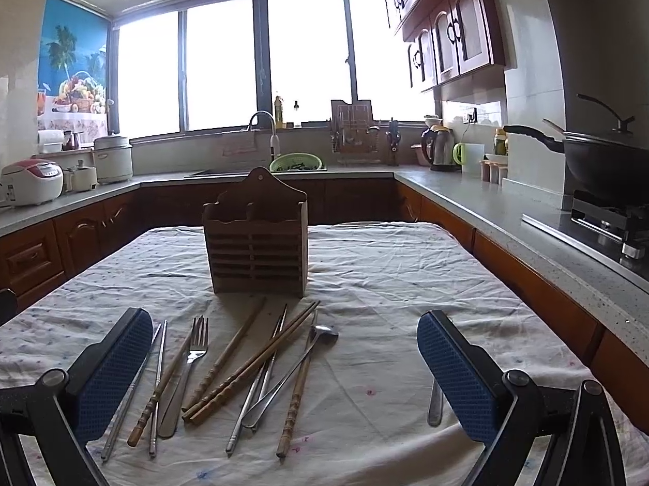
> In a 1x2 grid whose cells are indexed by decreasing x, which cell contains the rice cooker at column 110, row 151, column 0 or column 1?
column 1
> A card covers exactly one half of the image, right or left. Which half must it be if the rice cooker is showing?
right
